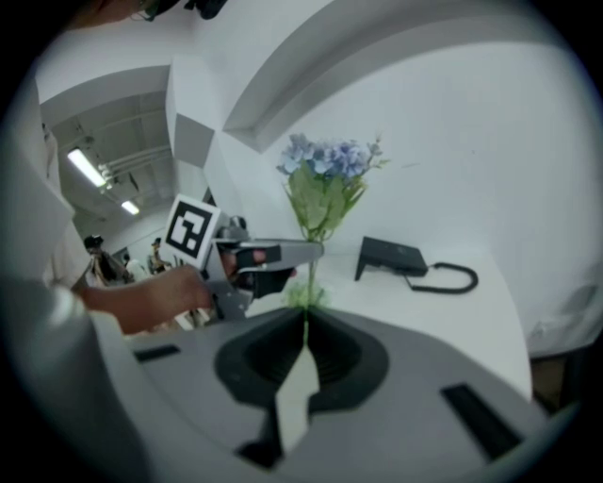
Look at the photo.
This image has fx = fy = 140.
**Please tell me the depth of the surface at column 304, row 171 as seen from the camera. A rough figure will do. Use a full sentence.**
From the viewpoint of this photo, the surface at column 304, row 171 is 15 centimetres away.

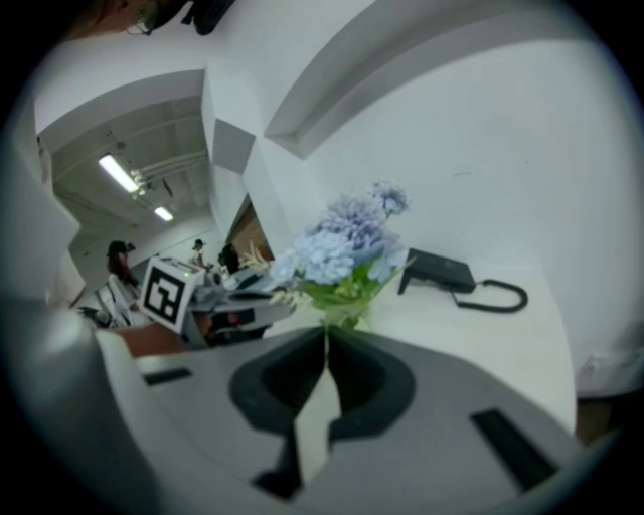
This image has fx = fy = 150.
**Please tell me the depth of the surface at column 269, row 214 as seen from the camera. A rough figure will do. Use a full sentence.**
From the viewpoint of this photo, the surface at column 269, row 214 is 75 centimetres away.

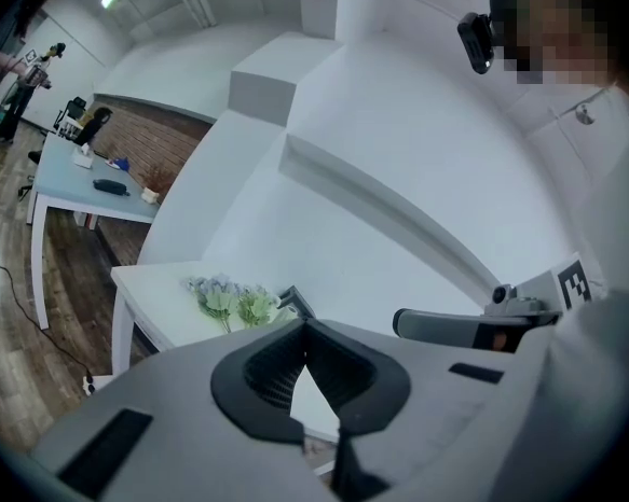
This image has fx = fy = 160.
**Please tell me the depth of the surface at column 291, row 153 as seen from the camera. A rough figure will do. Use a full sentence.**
From the viewpoint of this photo, the surface at column 291, row 153 is 82 centimetres away.

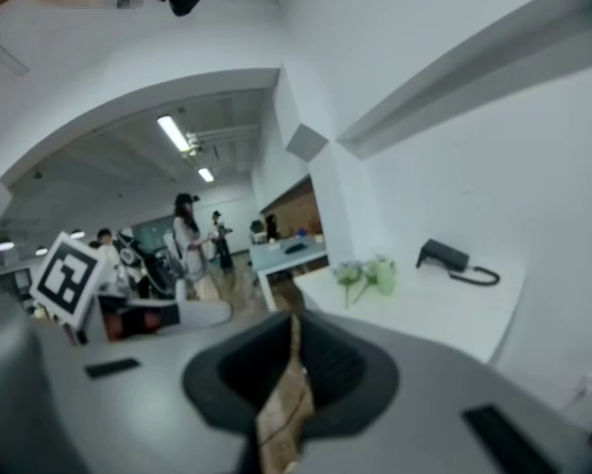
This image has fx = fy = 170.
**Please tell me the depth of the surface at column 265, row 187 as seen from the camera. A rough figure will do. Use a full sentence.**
From the viewpoint of this photo, the surface at column 265, row 187 is 374 centimetres away.

